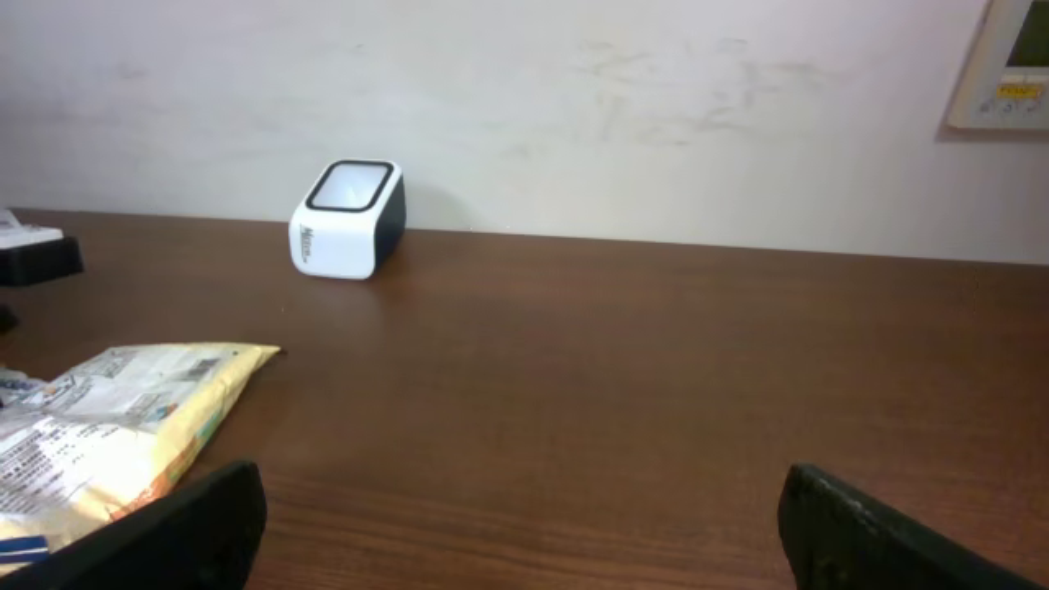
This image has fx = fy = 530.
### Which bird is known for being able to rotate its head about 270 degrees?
The owl

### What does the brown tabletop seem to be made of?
It seems to be made of wood or a wood-look laminate.

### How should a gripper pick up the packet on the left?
It should pinch the packet gently by an edge so that it doesn't crush or tear it.

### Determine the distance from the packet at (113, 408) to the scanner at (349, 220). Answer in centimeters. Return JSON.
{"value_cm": 25.5}

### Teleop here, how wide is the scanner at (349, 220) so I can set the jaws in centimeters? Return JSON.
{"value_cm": 11.8}

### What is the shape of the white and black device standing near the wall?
It is a boxy, roughly cube-like shape with rounded corners.

